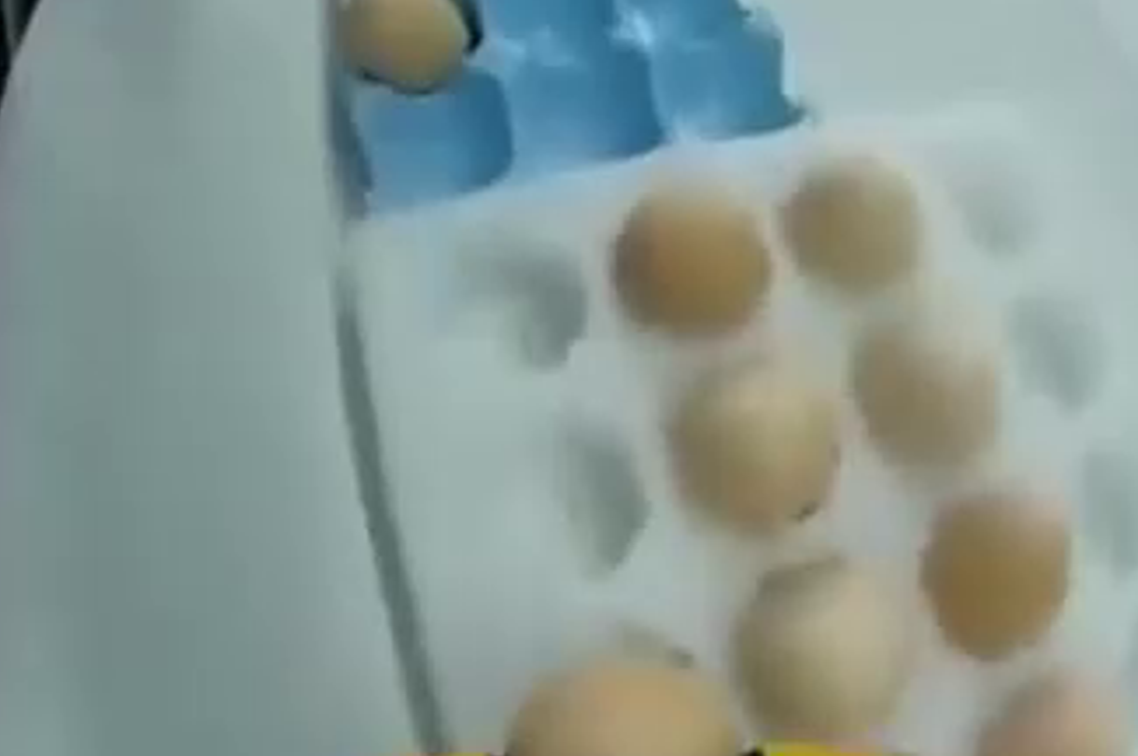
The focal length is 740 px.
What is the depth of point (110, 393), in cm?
20.9
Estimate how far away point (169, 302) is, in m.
0.22
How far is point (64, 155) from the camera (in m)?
0.24
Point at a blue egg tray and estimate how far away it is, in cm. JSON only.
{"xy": [621, 47], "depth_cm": 21.9}
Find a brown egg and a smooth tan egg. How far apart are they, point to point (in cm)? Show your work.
Brown egg: pixel (992, 565), depth ≈ 16.5 cm
Smooth tan egg: pixel (751, 425), depth ≈ 17.0 cm
Difference across the image ≈ 7.2 cm
Depth difference = 17.0 - 16.5 = 0.5 cm
Distance = √(difference across the image² + depth difference²) = √(7.2² + 0.5²) = 7.2 cm
